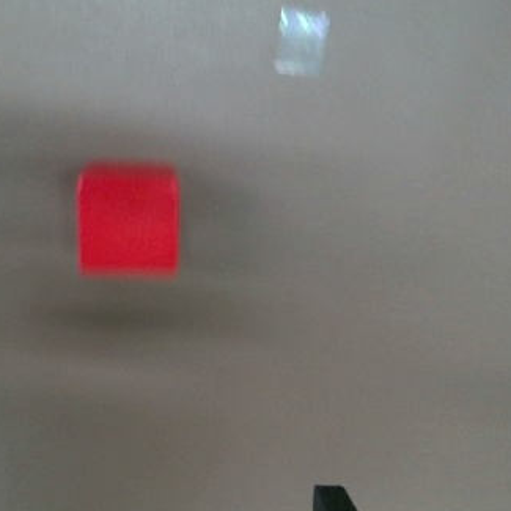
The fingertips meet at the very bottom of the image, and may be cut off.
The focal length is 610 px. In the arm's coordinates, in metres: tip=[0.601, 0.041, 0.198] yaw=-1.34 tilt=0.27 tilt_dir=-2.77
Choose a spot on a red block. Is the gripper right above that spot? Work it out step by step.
Red block: pixel (131, 220)
Where the gripper would land: (140, 257)
Gap right in the image ~ -0.003 m
Gap up in the image ~ 0.035 m
Image right, in the arm's axes = (cos(yaw), sin(yaw)) = (cos(-1.34), sin(-1.34)) = (0.229, -0.973)
Image up, in the arm's axes = (-sin(yaw), cos(yaw)) = (0.973, 0.229)
Move = gap right * image right + gap up * image up = -0.003 * (0.229, -0.973) + 0.035 * (0.973, 0.229) = (0.033, 0.011) m
Target = tip + move = (0.601, 0.041) + (0.033, 0.011) = (0.634, 0.052) m
Distance to move = sqrt(0.033**2 + 0.011**2) = 0.035 m
Lined up (within 0.02 m)? 0.035 >= 0.02, so no
